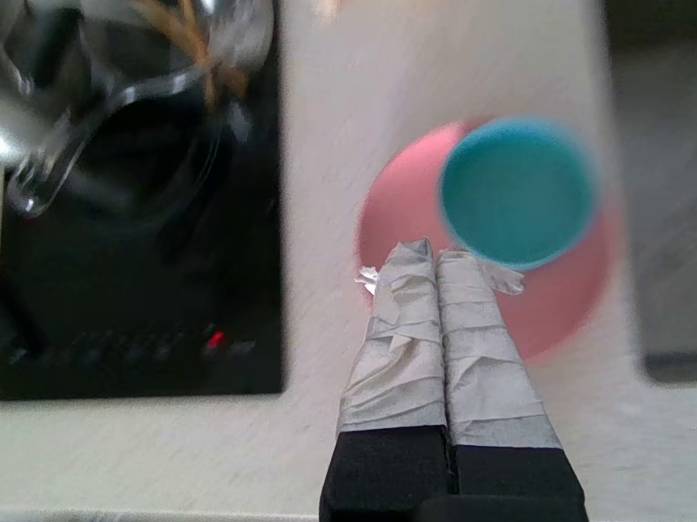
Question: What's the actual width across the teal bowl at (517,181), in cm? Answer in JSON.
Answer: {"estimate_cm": 10.9}

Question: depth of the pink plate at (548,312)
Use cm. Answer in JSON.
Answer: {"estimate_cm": 38.2}

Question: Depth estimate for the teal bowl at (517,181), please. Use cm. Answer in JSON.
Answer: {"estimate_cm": 37.9}

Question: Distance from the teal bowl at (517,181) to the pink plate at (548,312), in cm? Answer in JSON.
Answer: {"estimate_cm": 10.2}

